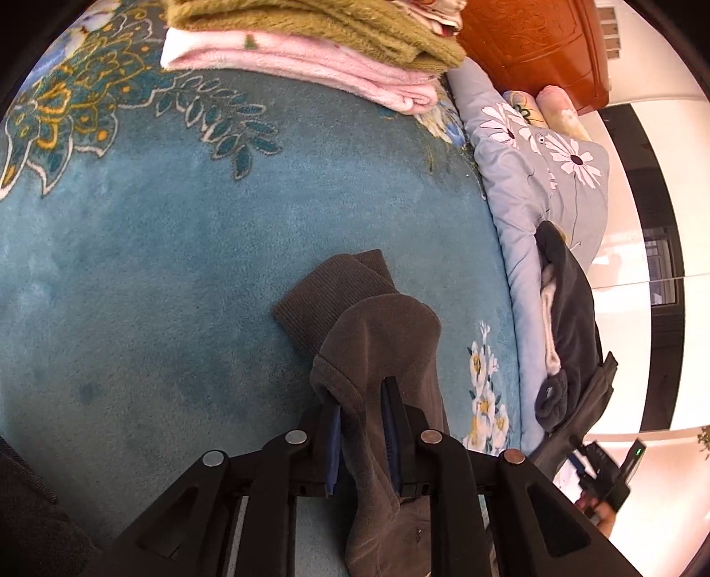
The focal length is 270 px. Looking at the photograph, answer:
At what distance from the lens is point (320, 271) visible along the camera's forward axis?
0.534 feet

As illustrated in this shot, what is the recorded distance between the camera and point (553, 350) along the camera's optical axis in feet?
1.33

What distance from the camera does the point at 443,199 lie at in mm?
300

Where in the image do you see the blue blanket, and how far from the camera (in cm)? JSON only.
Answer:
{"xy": [155, 275], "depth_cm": 10.7}

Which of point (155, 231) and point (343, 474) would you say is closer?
point (155, 231)

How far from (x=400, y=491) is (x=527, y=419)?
0.49 meters

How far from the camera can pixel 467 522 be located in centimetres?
4.3

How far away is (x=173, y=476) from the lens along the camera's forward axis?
9.8cm

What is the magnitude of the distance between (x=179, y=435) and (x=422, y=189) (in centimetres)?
30.4

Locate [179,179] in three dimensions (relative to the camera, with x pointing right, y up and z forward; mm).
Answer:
(-99, 74, 114)

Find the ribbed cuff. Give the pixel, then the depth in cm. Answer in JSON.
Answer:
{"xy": [329, 289], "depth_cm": 16.2}

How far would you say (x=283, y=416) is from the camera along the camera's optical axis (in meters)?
0.15

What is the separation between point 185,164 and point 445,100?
1.568ft

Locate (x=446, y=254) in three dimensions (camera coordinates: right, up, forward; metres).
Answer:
(0.098, 0.064, 0.288)

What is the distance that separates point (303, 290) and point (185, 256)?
7.1 centimetres

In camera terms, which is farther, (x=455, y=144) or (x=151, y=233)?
(x=455, y=144)

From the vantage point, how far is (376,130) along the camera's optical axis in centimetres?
23.4

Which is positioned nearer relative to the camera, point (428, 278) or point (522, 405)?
point (428, 278)

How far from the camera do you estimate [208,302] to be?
126 mm

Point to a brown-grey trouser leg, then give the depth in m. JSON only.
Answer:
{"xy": [377, 337], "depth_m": 0.139}
